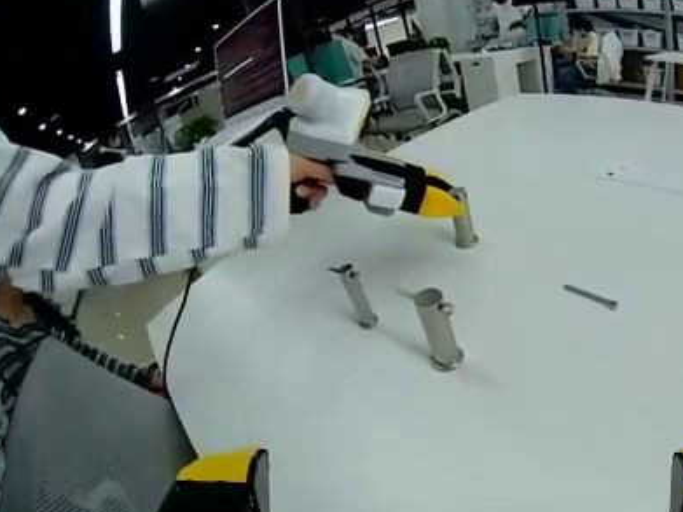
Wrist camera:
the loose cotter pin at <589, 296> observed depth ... 25.5 centimeters.
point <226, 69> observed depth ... 85.9 centimeters.
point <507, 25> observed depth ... 397.6 centimeters.
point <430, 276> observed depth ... 36.1 centimeters.
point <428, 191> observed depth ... 34.0 centimeters.
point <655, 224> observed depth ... 29.1 centimeters.
